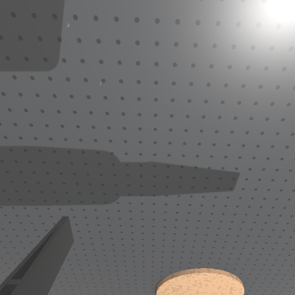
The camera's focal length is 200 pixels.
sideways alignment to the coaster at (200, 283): 1.0 inches to the right.
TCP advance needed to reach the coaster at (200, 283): 2.4 inches.
